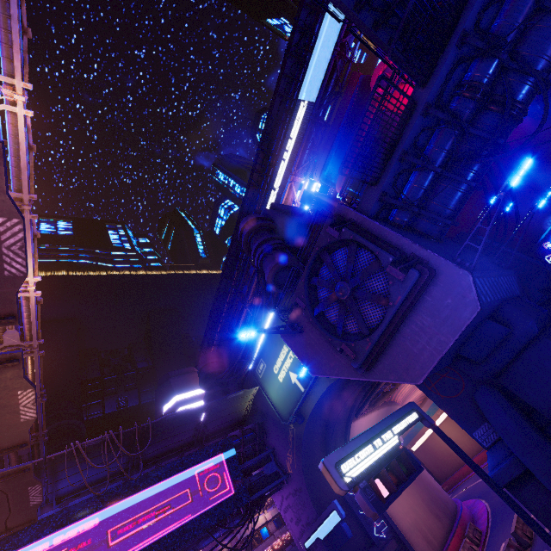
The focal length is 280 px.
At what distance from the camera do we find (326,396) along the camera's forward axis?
19.8 m

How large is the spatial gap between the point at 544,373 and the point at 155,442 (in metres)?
20.2

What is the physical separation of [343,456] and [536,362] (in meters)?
7.11

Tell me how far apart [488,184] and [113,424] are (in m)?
88.7

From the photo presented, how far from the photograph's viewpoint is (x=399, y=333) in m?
9.51

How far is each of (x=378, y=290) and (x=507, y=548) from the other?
18.4 metres

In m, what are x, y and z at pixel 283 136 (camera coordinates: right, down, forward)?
(1.29, -21.89, 43.38)

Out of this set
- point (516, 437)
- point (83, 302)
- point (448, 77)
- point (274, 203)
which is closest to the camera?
point (448, 77)

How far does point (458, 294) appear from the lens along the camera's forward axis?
810 centimetres

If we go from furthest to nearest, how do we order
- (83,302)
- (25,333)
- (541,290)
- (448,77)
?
(83,302), (25,333), (541,290), (448,77)

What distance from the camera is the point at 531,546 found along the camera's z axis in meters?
15.6

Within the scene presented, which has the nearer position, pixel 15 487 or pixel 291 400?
pixel 15 487

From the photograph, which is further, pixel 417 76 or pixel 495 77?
pixel 417 76

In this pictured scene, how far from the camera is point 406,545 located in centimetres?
1945

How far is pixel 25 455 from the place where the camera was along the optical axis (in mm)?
23000

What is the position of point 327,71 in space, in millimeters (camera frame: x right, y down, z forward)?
(6765, -26556, 35781)

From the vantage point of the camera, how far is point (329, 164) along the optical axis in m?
38.5

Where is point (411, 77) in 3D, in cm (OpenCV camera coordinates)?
(427, -618, 862)

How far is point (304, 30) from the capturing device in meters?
35.9

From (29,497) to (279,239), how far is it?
17.4 meters

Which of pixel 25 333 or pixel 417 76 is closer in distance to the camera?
pixel 417 76

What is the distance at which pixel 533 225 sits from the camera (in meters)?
22.1

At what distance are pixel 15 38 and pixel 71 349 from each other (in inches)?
2843
